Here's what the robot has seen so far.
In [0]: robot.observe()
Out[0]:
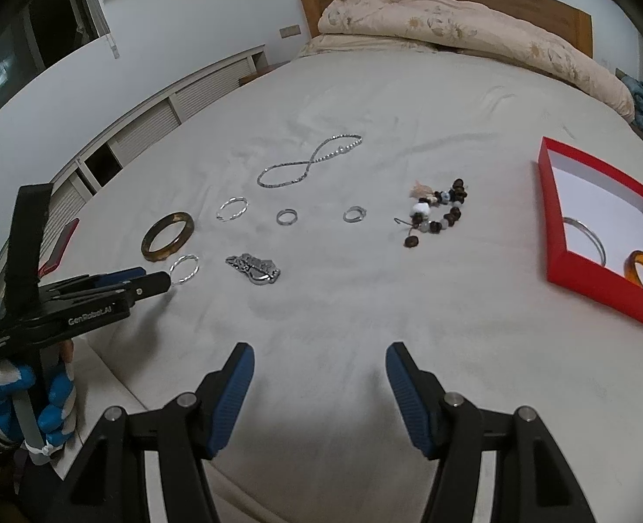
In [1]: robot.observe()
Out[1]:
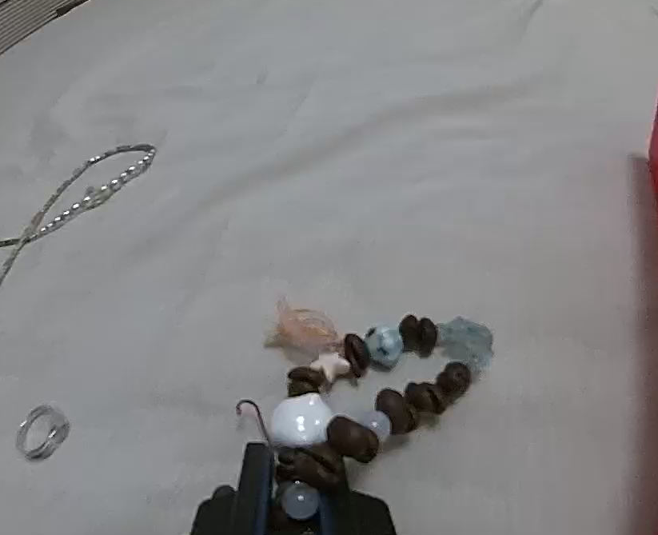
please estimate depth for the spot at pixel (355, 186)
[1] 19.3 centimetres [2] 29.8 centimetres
1

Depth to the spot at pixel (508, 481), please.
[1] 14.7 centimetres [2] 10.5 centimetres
2

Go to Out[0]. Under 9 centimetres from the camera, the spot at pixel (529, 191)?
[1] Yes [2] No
2

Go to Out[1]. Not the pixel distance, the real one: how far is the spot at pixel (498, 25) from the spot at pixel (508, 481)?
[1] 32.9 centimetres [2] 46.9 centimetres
1

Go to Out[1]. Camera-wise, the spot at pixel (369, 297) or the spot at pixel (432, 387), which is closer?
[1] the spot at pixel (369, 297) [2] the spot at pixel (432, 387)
2

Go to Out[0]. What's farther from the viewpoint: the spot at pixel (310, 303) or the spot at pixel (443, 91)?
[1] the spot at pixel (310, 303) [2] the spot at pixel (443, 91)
2

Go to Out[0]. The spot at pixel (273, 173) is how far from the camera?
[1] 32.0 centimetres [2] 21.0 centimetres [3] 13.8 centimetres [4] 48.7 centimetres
1

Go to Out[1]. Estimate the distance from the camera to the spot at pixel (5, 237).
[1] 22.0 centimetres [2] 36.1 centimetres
1

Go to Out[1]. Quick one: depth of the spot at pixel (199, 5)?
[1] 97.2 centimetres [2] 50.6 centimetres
2

